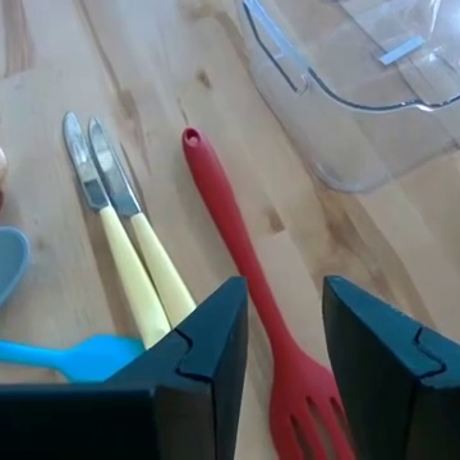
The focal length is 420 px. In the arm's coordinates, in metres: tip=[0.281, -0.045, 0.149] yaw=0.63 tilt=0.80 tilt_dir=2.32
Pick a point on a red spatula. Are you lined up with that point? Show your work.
Red spatula: at (304, 398)
Spot straight below the gripper: (304, 366)
Error right in the image ≈ -0.001 m
Error up in the image ≈ -0.018 m
Image right, in the arm's axes = (cos(yaw), sin(yaw)) = (cos(0.63), sin(0.63)) = (0.808, 0.589)
Image up, in the arm's axes = (-sin(yaw), cos(yaw)) = (-0.589, 0.808)
Move = error right * image right + error up * image up = -0.001 * (0.808, 0.589) + (-0.018) * (-0.589, 0.808) = (0.010, -0.015) m
Goal = tip + move = (0.281, -0.045) + (0.010, -0.015) = (0.291, -0.060) m
Length of the move = sqrt(0.010^2 + (-0.015)^2) = 0.018 m
Lined up (within 0.02 m)? 0.018 < 0.02, so yes
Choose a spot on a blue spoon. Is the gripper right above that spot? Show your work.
Blue spoon: at (92, 359)
Spot straight below the gripper: (304, 366)
Error right in the image ≈ -0.130 m
Error up in the image ≈ 0.005 m
Image right, in the arm's axes = (cos(yaw), sin(yaw)) = (cos(0.63), sin(0.63)) = (0.808, 0.589)
Image up, in the arm's axes = (-sin(yaw), cos(yaw)) = (-0.589, 0.808)
Move = error right * image right + error up * image up = -0.130 * (0.808, 0.589) + 0.005 * (-0.589, 0.808) = (-0.108, -0.073) m
Goal = tip + move = (0.281, -0.045) + (-0.108, -0.073) = (0.173, -0.118) m
Length of the move = sqrt((-0.108)^2 + (-0.073)^2) = 0.130 m
Lined up (within 0.02 m)? 0.130 >= 0.02, so no
